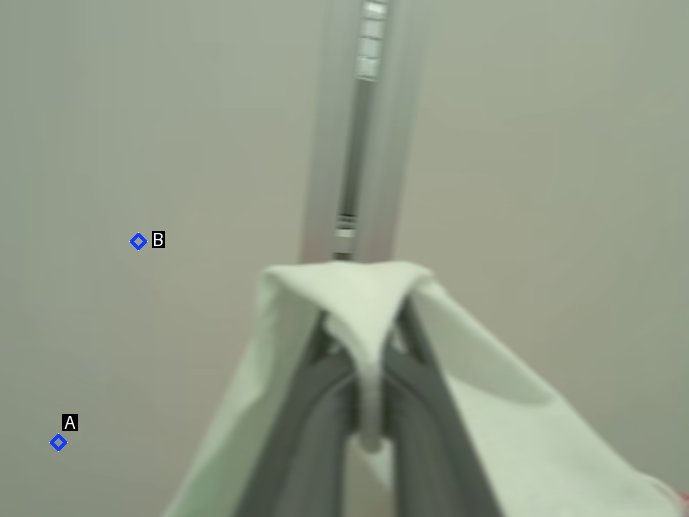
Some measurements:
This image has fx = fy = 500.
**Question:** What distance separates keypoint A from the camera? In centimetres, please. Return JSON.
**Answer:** {"value_cm": 38.6}

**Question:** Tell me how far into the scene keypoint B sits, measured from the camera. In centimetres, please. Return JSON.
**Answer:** {"value_cm": 37.9}

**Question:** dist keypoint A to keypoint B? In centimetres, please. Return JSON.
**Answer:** {"value_cm": 17.2}

